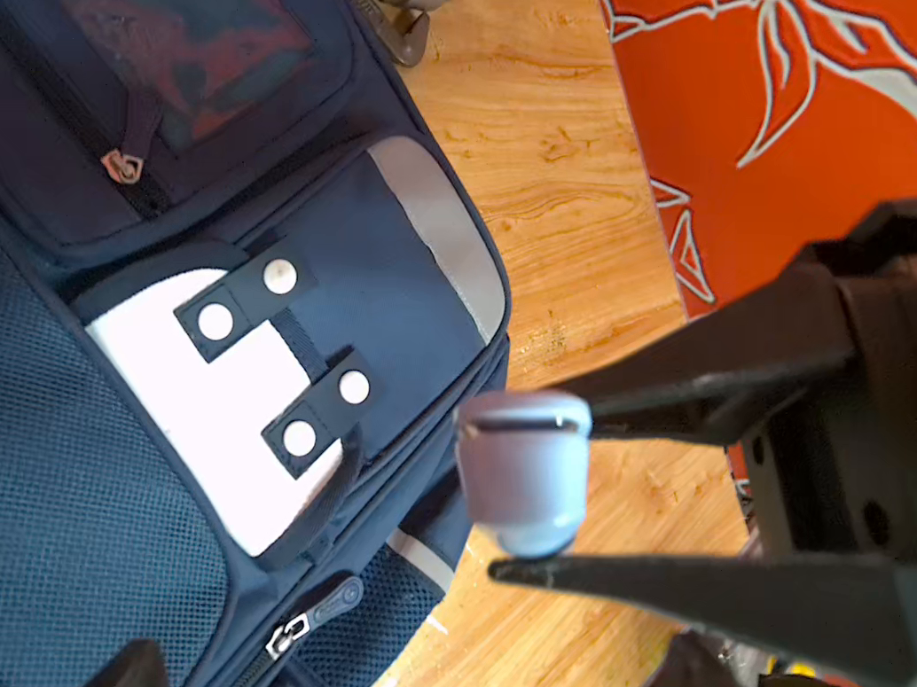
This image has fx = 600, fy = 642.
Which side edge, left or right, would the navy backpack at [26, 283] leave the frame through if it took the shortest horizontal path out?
left
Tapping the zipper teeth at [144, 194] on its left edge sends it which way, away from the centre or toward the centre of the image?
toward the centre
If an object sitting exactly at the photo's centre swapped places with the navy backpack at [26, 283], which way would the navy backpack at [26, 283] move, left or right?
right
